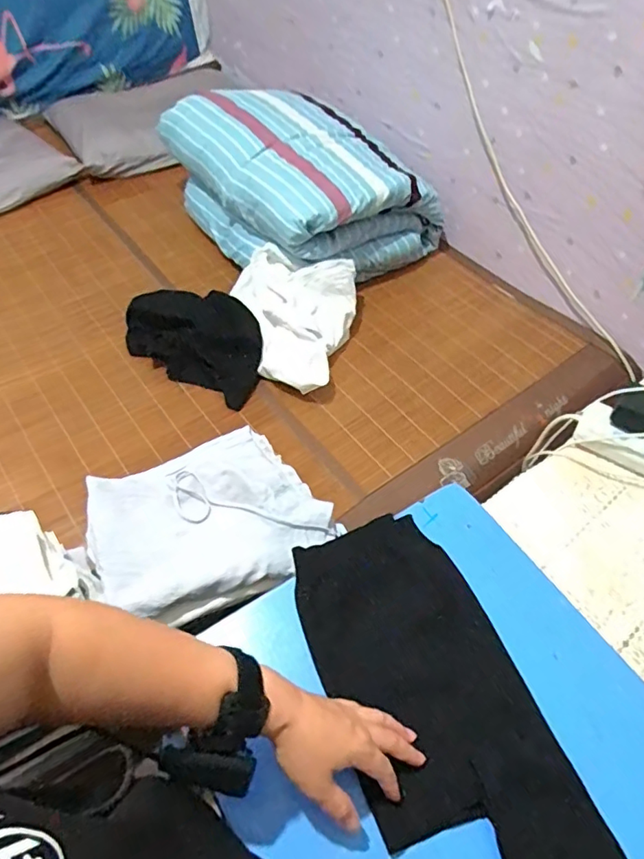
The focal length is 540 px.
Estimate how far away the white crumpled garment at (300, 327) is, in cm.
123.5
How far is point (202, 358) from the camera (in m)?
1.214
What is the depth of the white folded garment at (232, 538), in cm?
75.8
